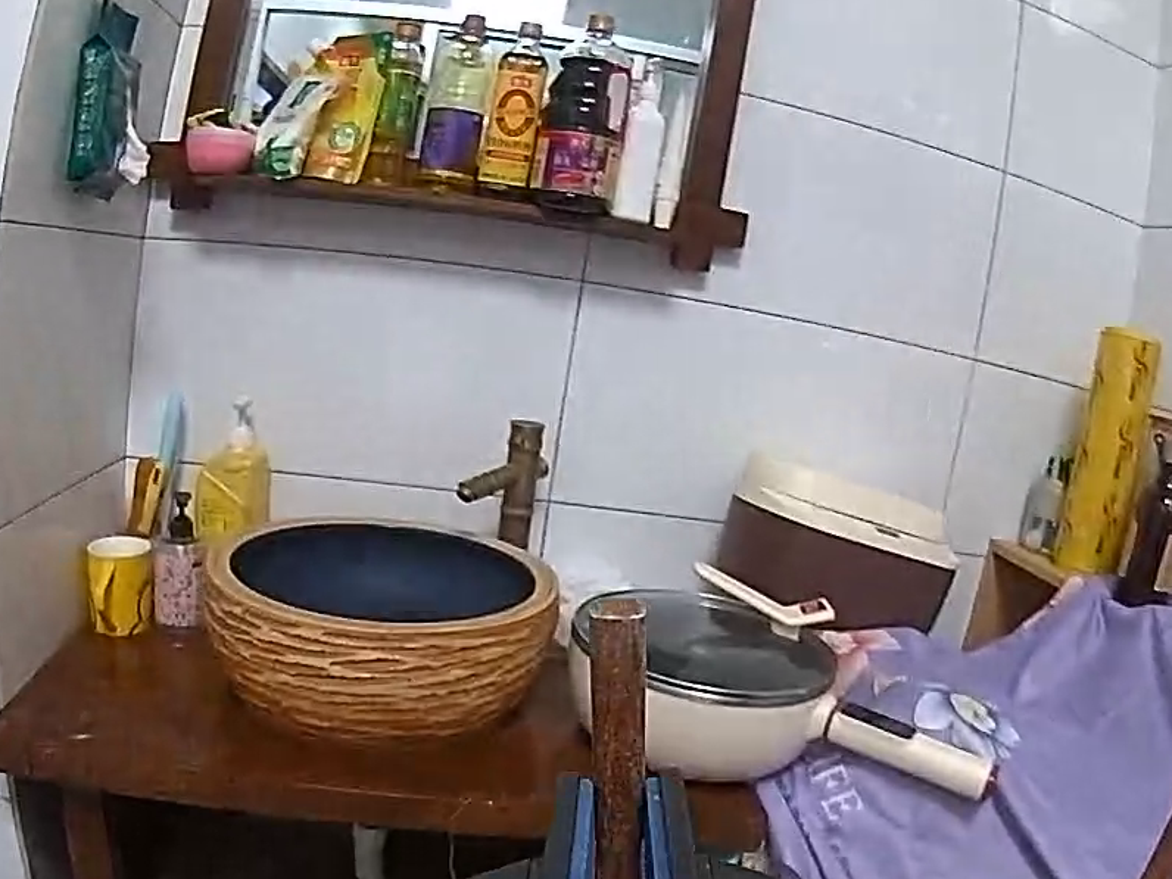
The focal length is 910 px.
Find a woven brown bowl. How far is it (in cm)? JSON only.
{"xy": [358, 632], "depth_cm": 77.4}
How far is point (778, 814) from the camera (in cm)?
87.5
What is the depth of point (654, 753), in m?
0.862
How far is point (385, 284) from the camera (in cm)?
109.8
